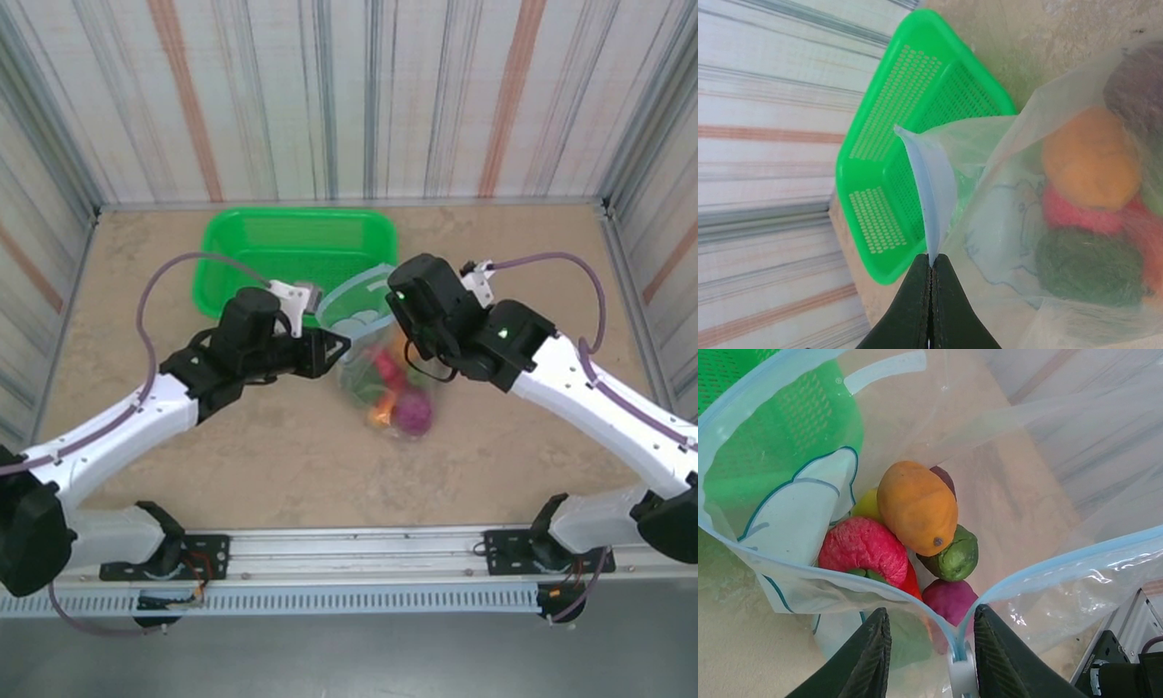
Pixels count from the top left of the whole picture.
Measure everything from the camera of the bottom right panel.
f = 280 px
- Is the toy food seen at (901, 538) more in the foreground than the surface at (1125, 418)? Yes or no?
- yes
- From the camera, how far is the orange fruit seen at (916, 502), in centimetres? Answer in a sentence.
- Looking through the camera, the orange fruit seen at (916, 502) is about 21.3 centimetres away.
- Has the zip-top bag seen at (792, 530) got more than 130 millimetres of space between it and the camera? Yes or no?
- yes
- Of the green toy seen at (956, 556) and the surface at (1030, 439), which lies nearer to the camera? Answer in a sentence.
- In the depth comparison of the green toy seen at (956, 556) and the surface at (1030, 439), the closer one is the green toy seen at (956, 556).
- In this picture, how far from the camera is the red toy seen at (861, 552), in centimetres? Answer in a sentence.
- The red toy seen at (861, 552) has a depth from the camera of 21.5 centimetres.
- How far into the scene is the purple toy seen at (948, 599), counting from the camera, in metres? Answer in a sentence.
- Relative to the camera, the purple toy seen at (948, 599) sits at a depth of 0.241 metres.
